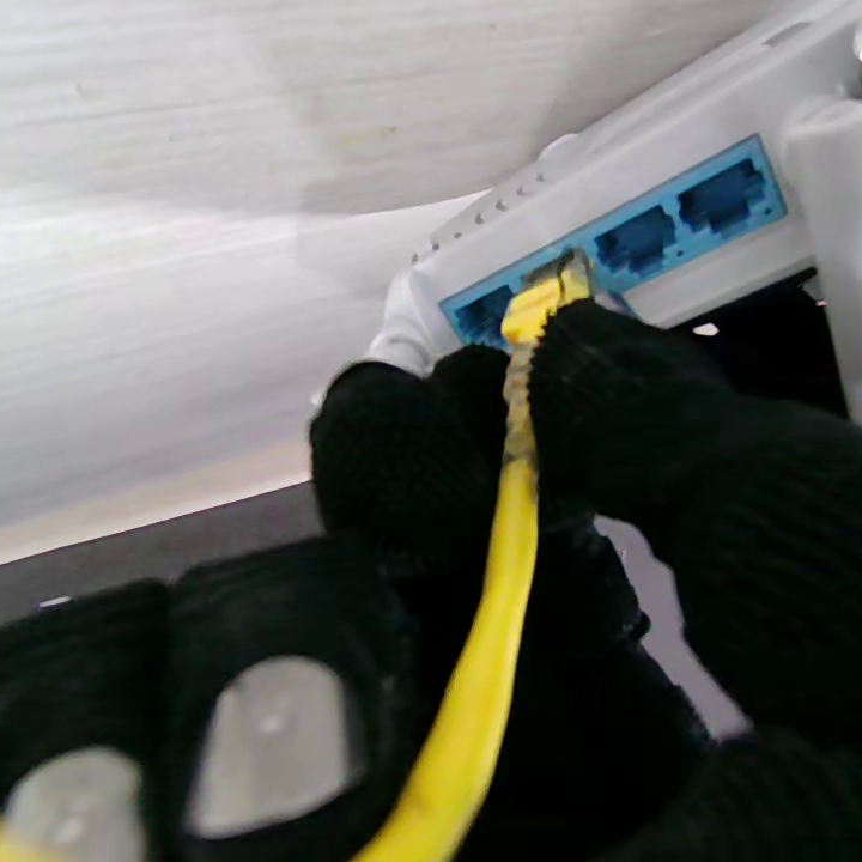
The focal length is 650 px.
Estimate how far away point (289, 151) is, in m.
0.162
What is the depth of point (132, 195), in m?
0.154
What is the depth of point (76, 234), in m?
0.158
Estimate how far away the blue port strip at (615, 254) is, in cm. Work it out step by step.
Real size ~ 1.4 cm
Edge pixels: (598, 220), (632, 287)
Apparent size = sqrt((632 - 598)**2 + (287 - 220)**2) = 75 px
Depth = focal length * real size / apparent size = 650 * 1.4 / 75 = 12.1 cm
